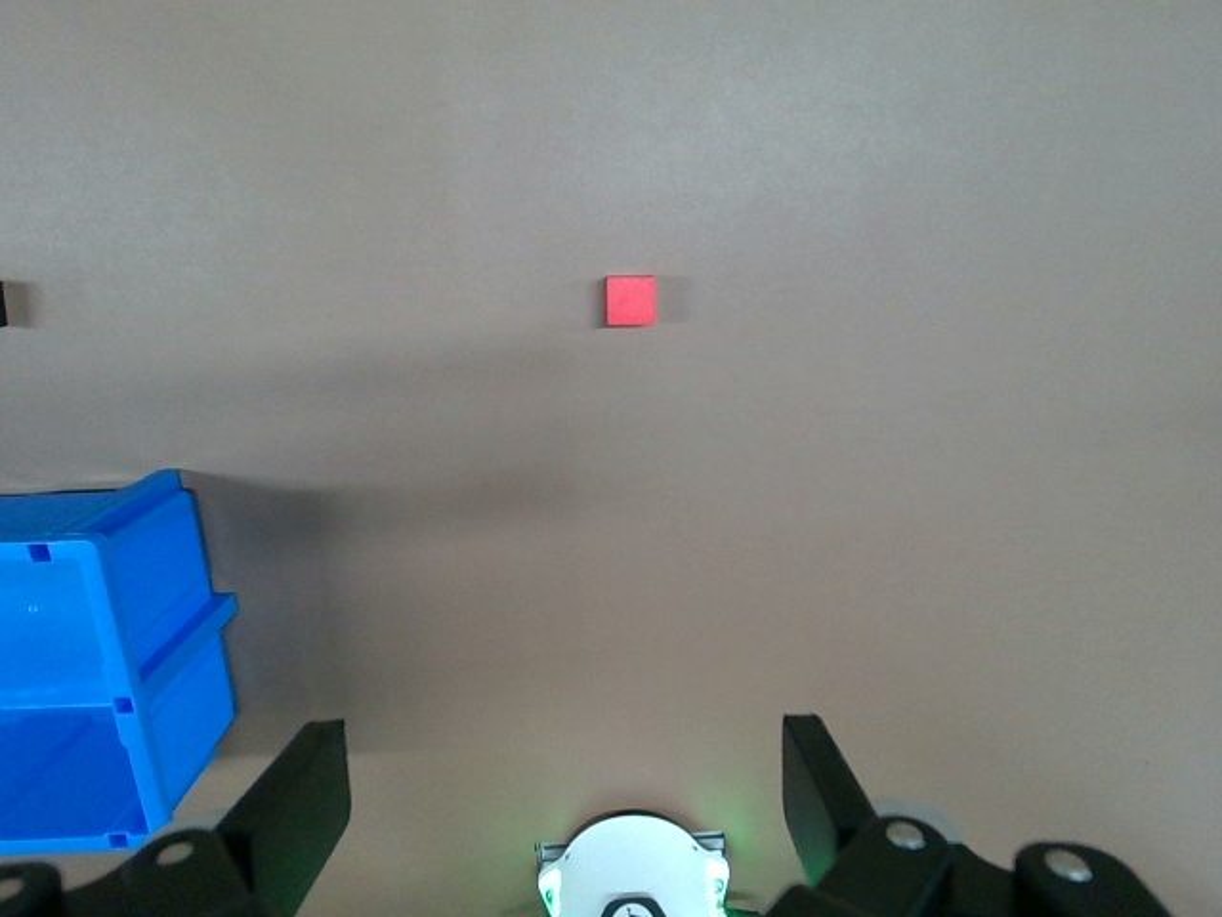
[request] If each half of the frame held a separate inventory, which half's inventory, left or right, would be missing the blue bin near (117, 696)?
a: left
b: right
[reply] b
[request] In standard image coordinates, is the x value of the blue bin near (117, 696) greater than half the image width?
a: no
b: yes
[reply] a
